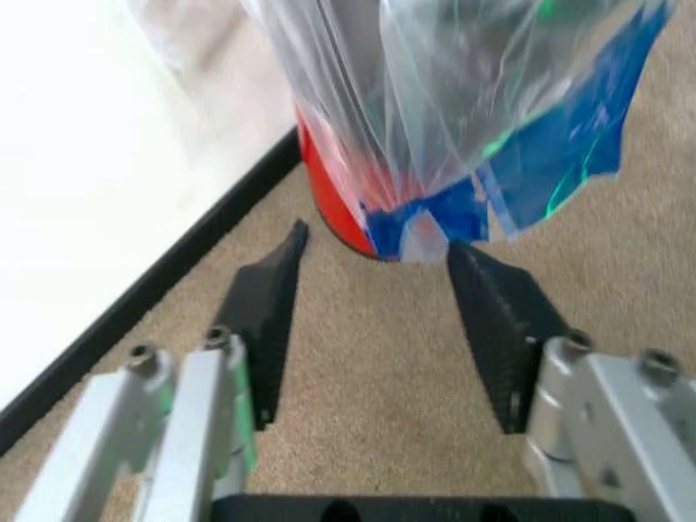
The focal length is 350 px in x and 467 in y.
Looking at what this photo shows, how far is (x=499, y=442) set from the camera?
0.392 meters

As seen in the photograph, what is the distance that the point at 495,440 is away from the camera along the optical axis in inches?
15.47

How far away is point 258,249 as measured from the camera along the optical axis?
573 millimetres

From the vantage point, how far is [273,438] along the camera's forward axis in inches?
17.89

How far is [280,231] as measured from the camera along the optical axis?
0.578 m

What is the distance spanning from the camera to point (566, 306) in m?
0.430

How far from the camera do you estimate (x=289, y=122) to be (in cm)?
58.3

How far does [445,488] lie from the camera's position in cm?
38.7

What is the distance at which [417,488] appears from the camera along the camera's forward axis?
0.394 metres
